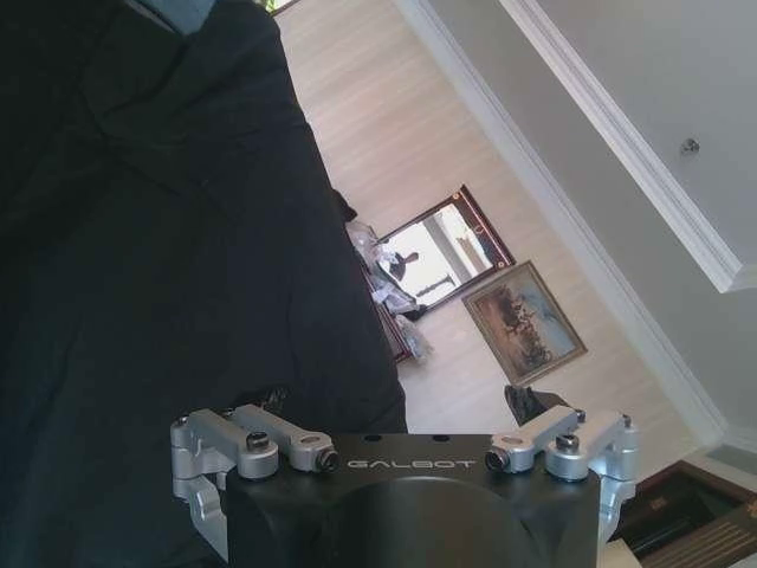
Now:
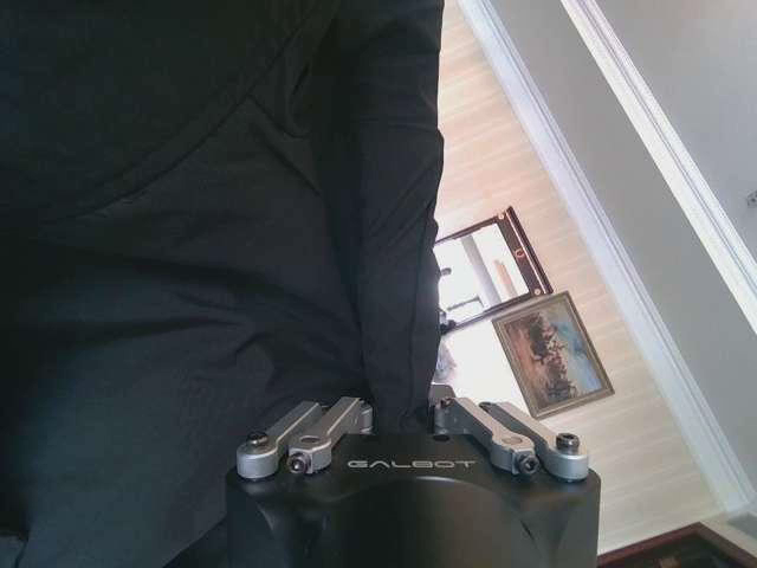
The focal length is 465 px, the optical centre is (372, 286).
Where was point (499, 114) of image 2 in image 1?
[440, 95]
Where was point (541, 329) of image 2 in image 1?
[509, 300]
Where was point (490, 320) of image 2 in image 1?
[460, 298]
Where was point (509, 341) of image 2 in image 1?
[481, 316]
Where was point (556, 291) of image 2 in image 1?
[519, 262]
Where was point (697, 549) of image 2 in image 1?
[683, 487]
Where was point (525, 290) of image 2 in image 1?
[490, 264]
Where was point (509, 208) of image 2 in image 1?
[462, 187]
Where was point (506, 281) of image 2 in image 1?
[473, 257]
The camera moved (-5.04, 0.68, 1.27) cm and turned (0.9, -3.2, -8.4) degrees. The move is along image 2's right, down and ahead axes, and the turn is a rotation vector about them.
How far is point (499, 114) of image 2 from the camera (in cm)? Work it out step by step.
In image 1: (440, 95)
Lens distortion: small
Corrected for the turn = (440, 95) rotated by (-0.9, 3.2, 8.4) degrees = (493, 115)
Shift in x = 493 - 499 = -6 px, too small to triangulate
Estimated depth ≈ 392.1 cm
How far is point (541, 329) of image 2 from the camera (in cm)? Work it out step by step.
In image 1: (509, 300)
Lens distortion: small
Corrected for the turn = (509, 300) rotated by (-0.9, 3.2, 8.4) degrees = (534, 330)
Shift in x = 534 - 541 = -7 px, too small to triangulate
Estimated depth ≈ 353.7 cm
